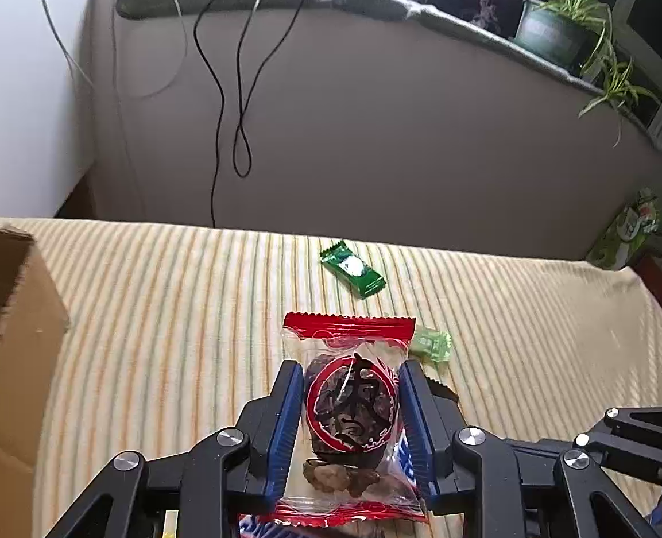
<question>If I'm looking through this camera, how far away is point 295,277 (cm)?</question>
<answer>23.6</answer>
